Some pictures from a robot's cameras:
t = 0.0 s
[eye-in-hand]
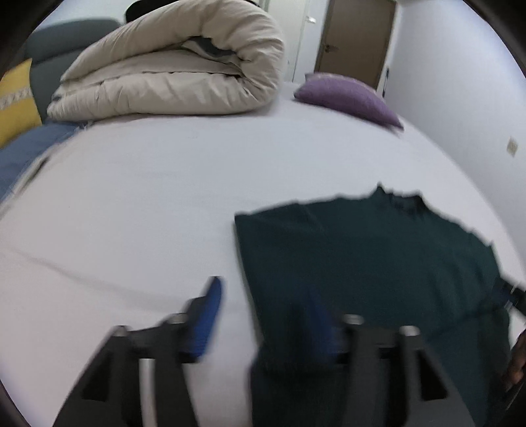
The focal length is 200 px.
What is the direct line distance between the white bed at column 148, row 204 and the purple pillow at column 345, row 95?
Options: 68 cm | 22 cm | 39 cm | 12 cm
68 cm
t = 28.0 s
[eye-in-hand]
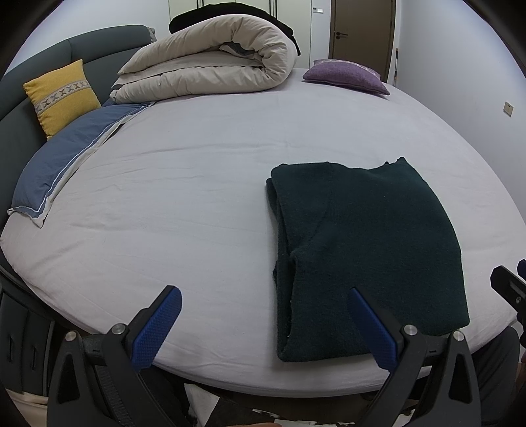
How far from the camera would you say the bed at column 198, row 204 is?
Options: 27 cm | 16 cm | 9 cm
27 cm
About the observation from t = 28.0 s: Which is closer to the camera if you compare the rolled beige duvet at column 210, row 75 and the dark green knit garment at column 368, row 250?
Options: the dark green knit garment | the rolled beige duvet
the dark green knit garment
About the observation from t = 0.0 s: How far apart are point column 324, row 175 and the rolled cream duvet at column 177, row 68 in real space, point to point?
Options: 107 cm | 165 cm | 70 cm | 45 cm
45 cm
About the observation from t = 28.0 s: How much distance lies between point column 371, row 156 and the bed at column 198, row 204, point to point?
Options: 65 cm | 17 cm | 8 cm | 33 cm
33 cm
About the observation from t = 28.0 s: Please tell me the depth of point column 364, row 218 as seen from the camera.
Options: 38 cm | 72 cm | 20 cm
20 cm
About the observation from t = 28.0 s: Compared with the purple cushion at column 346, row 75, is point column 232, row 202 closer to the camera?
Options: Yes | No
Yes
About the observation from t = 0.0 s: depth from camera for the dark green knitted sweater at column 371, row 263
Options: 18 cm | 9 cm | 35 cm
18 cm
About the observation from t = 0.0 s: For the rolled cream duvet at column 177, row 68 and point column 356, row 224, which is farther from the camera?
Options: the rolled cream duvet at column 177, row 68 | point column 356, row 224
the rolled cream duvet at column 177, row 68
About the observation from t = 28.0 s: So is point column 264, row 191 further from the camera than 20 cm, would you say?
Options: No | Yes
Yes
